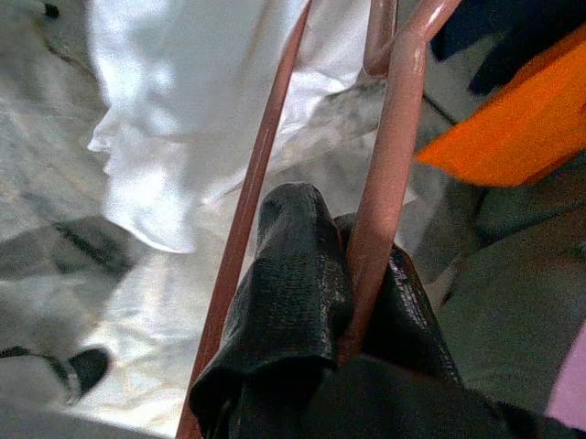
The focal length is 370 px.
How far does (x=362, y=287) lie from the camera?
0.210ft

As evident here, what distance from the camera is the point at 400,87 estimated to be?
0.241 feet

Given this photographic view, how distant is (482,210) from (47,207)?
1049 mm

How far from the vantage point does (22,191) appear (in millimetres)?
673

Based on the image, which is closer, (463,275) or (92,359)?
(92,359)

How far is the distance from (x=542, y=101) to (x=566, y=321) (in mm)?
366

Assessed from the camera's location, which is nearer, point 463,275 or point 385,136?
point 385,136

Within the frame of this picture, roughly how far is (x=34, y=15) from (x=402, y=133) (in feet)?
3.354

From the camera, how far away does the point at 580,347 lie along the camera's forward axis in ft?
1.684

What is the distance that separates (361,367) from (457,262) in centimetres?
105.4

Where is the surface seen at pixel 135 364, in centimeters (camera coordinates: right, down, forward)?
(-28.6, 27.3, 66.9)

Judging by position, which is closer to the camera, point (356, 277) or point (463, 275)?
point (356, 277)

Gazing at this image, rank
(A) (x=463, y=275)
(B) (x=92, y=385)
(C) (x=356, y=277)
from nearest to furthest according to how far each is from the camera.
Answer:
1. (C) (x=356, y=277)
2. (B) (x=92, y=385)
3. (A) (x=463, y=275)

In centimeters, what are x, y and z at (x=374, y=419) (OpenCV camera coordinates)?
(1.4, 3.5, 6.3)

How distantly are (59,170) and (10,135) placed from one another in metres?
0.106

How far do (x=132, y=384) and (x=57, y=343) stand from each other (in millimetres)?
147

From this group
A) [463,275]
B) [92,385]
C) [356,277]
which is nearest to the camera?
[356,277]

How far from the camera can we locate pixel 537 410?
0.493 metres

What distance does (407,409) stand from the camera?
0.209 feet

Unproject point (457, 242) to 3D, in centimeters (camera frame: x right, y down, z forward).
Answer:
(46.8, 8.0, 104.4)

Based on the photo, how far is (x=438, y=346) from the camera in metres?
0.061

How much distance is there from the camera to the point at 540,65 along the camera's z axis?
1.937ft

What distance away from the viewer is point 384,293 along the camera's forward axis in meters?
0.065
